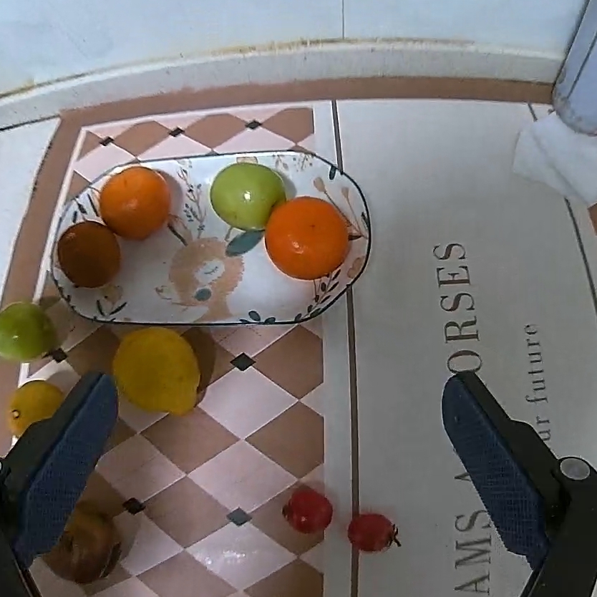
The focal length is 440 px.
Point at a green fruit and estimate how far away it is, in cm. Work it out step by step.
Location: (248, 196)
Edge pixels: (224, 222), (266, 166)
Size in the image = √((266 - 224)² + (222 - 166)²) = 70 px
Physical size ≈ 5.3 cm
Depth = focal length · physical size / size in the image = 440 · 5.3 / 70 = 33.3 cm
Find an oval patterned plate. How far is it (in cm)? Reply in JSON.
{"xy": [153, 302], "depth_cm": 34.3}
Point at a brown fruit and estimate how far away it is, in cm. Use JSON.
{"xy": [89, 253], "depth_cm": 32.0}
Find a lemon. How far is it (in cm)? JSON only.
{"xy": [157, 370], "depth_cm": 27.6}
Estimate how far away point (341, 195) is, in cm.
35.8
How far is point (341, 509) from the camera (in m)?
0.27
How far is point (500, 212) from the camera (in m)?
0.36
